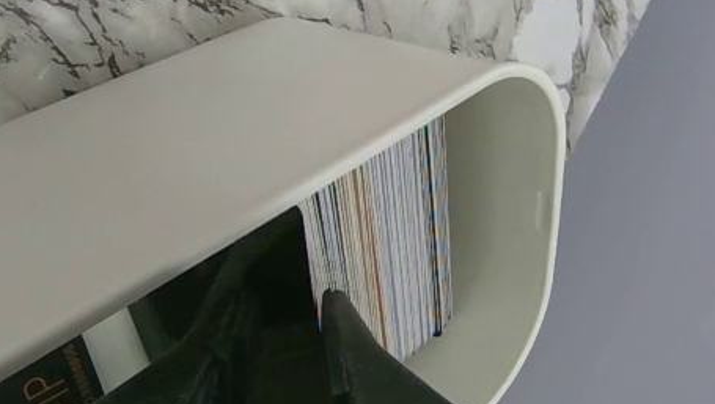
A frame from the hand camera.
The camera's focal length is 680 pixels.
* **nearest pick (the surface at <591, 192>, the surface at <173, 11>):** The surface at <173, 11>
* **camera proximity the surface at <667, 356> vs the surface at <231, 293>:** The surface at <231, 293>
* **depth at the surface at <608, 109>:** 393 millimeters
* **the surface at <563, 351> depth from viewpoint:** 371 millimeters
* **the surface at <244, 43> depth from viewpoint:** 171 millimeters
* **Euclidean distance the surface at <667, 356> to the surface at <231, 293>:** 283 millimeters
